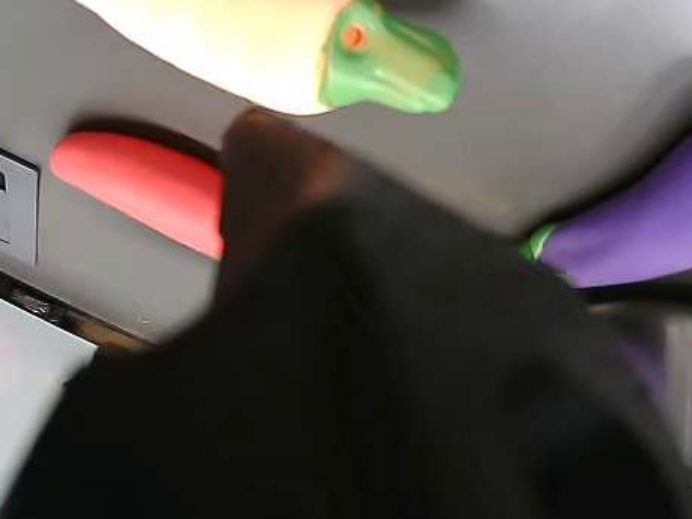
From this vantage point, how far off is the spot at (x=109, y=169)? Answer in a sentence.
By my estimate, the spot at (x=109, y=169) is 27 centimeters from the camera.
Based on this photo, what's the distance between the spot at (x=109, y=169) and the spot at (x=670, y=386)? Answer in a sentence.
The distance separating the spot at (x=109, y=169) and the spot at (x=670, y=386) is roughly 27 centimeters.
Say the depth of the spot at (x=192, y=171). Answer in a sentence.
Seen from the camera, the spot at (x=192, y=171) lies at a depth of 28 centimeters.
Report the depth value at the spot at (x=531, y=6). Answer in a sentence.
Seen from the camera, the spot at (x=531, y=6) lies at a depth of 18 centimeters.
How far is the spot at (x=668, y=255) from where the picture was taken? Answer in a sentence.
The camera sees the spot at (x=668, y=255) at a depth of 21 centimeters.
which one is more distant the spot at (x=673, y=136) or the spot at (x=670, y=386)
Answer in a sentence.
Of the pair the spot at (x=673, y=136) and the spot at (x=670, y=386), the one farther out is the spot at (x=670, y=386).
